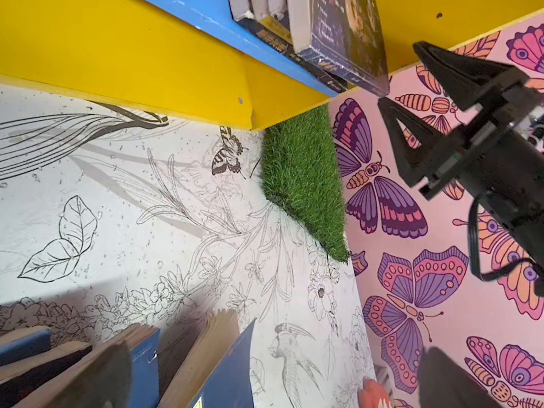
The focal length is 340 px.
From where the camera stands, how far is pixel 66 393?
0.257ft

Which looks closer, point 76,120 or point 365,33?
point 76,120

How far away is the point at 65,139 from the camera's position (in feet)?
0.876

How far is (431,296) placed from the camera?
0.696m

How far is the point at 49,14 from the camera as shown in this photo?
0.855ft

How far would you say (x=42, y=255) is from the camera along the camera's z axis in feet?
0.790

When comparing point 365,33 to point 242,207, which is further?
point 242,207

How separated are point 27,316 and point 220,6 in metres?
0.234

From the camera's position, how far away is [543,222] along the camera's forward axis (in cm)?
24.5

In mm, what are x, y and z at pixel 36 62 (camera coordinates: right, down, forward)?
(-177, -101, 247)

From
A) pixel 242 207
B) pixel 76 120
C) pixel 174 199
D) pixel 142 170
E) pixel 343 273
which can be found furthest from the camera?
pixel 343 273

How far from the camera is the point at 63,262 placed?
25.2 centimetres

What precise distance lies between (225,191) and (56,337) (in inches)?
8.87

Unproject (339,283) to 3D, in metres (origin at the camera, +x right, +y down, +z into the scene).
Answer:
(0.125, 0.135, 0.643)

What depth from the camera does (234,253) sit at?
0.413m

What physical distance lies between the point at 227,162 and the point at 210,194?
0.058 m

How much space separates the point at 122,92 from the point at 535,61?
2.277 ft

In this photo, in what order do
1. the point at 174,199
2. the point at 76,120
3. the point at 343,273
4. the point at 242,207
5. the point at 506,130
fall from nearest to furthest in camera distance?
1. the point at 506,130
2. the point at 76,120
3. the point at 174,199
4. the point at 242,207
5. the point at 343,273

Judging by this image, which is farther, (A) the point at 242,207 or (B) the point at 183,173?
(A) the point at 242,207

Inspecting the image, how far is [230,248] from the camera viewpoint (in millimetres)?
408

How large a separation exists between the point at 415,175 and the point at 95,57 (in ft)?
0.991

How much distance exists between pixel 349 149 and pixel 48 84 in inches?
24.91

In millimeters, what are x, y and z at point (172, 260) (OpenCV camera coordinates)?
(-97, 50, 333)
